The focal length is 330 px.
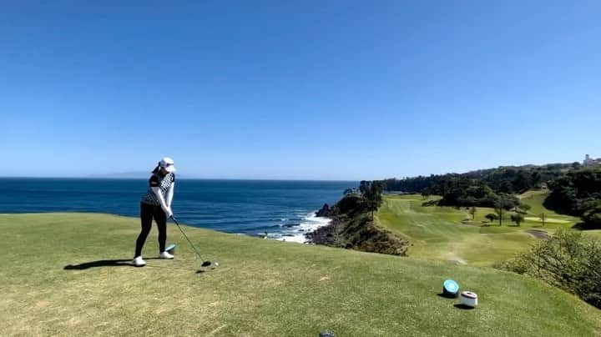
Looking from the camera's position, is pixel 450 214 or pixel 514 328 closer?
pixel 514 328

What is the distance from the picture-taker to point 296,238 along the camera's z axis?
54.3 m

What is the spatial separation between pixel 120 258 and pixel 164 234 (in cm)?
135

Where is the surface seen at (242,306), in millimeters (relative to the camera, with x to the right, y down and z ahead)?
(-896, 2135, 5086)

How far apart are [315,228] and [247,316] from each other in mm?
62458

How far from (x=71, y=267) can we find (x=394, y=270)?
7125mm

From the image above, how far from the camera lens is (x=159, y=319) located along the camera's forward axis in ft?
15.1

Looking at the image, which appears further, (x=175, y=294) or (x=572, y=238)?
(x=572, y=238)

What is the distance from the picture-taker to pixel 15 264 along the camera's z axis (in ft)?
24.5

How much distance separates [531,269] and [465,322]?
21.3ft

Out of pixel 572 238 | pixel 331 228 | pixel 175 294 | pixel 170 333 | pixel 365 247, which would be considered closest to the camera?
pixel 170 333

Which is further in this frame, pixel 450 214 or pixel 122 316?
pixel 450 214

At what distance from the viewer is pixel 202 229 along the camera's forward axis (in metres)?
13.9

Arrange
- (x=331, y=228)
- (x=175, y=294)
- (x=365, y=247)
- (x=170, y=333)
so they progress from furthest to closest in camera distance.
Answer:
(x=331, y=228)
(x=365, y=247)
(x=175, y=294)
(x=170, y=333)

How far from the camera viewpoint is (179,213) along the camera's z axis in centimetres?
7269

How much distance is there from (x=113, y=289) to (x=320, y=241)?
161ft

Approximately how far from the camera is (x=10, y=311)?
16.1 feet

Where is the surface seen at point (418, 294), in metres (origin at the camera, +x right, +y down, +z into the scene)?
(2.06, 2.20, 5.74)

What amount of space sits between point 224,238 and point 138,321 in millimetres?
6746

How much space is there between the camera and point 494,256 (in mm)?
28391

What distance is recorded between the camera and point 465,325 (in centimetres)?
457

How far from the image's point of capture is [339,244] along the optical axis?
49.4m

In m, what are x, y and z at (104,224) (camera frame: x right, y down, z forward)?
(-8.49, 2.44, 14.28)
